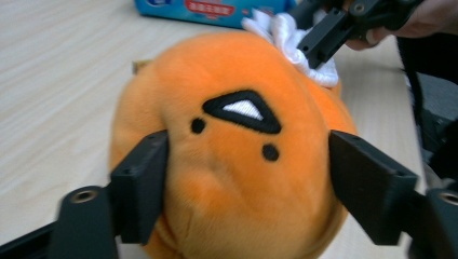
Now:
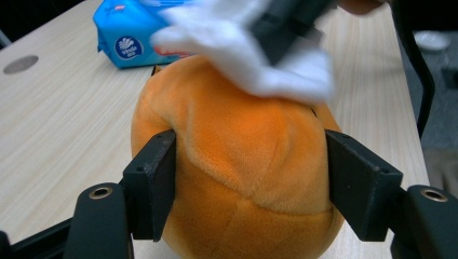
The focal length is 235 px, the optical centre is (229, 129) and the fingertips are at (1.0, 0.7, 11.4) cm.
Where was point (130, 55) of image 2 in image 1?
[158, 2]
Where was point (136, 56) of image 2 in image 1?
[164, 5]
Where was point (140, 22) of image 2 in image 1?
out of view
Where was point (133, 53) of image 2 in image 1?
[162, 1]
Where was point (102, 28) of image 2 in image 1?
out of view
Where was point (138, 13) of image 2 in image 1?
out of view
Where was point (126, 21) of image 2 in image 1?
out of view
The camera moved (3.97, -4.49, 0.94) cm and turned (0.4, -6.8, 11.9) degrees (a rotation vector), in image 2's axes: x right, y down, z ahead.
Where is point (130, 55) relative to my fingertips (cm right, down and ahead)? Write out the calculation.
In image 1: (158, 2)
Lens distortion: small
With the camera's turn undone = (158, 2) rotated by (-0.4, 6.8, -11.9) degrees = (164, 22)
Shift in x = 164 - 130 = 34 px
Pixels from centre = 164 - 229 = -65 px
Depth = (focal length * move right - pixels from centre * move ahead) / shift = (235 * 3.97 - (-65) * 0.94) / 34 = (932.95 - (-61.1)) / 34 = 994.05 / 34 = 29.2 cm
Right of the camera = (x - centre x) * depth / focal length = (130 - 229) * 29.2 / 235 = -12.3 cm
Down from the camera = (y - centre y) * depth / focal length = (55 - 129) * 29.2 / 235 = -9.2 cm
Offset = (right, down, depth) - fingertips = (-12.3, -9.2, 29.2) - (1.0, 0.7, 11.4) = (-13.3, -9.9, 17.8) cm
Between the fingers? no
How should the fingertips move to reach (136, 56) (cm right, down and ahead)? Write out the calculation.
In image 1: (164, 5)
Lens distortion: small
With the camera's turn undone = (164, 5) rotated by (-0.4, 6.8, -11.9) degrees = (170, 24)
Shift in x = 170 - 136 = 34 px
Pixels from centre = 170 - 229 = -59 px
Depth = (focal length * move right - pixels from centre * move ahead) / shift = (235 * 3.97 - (-59) * 0.94) / 34 = (932.95 - (-55.46)) / 34 = 988.41 / 34 = 29.1 cm
Right of the camera = (x - centre x) * depth / focal length = (136 - 229) * 29.1 / 235 = -11.5 cm
Down from the camera = (y - centre y) * depth / focal length = (56 - 129) * 29.1 / 235 = -9.0 cm
Offset = (right, down, depth) - fingertips = (-11.5, -9.0, 29.1) - (1.0, 0.7, 11.4) = (-12.5, -9.7, 17.7) cm
Between the fingers? no
